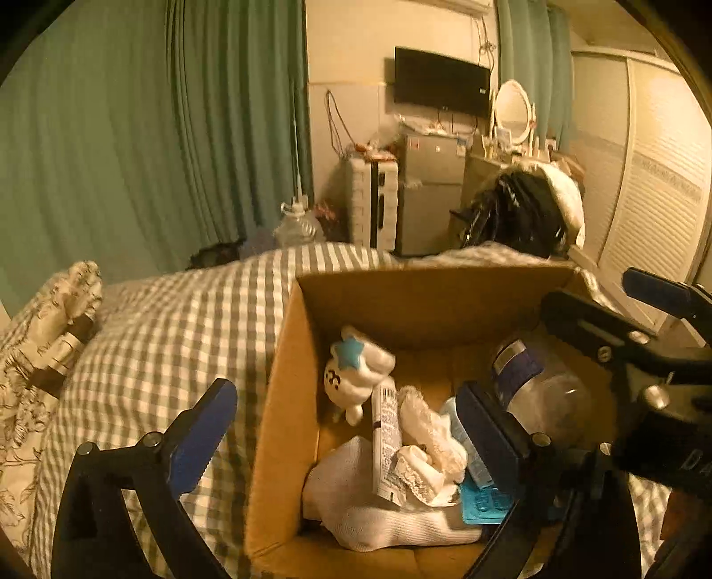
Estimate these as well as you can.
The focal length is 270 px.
- How far does the blue card seen at x=483, y=503 lie from the point of view of this shot? In centimeters, please.
- 12.3 cm.
- I'd like the distance from the camera to the open cardboard box seen at x=285, y=370. In centimeters, please.
- 15.8 cm.
- How far would I have to move to get from the tube seen at x=386, y=446 to the open cardboard box seen at x=285, y=370 in a straight line? In centimeters, please.
- 7.8 cm.
- Can you tell me which is farther away, the spot at x=227, y=321 or the tube seen at x=386, y=446?
- The spot at x=227, y=321.
- whats closer to the camera the spot at x=376, y=84 or the folded white cloth seen at x=352, y=495
- The folded white cloth seen at x=352, y=495.
- How far from the camera would you say the spot at x=276, y=98 is? In centimeters, please.
- 140.7 cm.
- How much distance separates the camera from the spot at x=359, y=483? In centimeters, please.
- 14.2 cm.
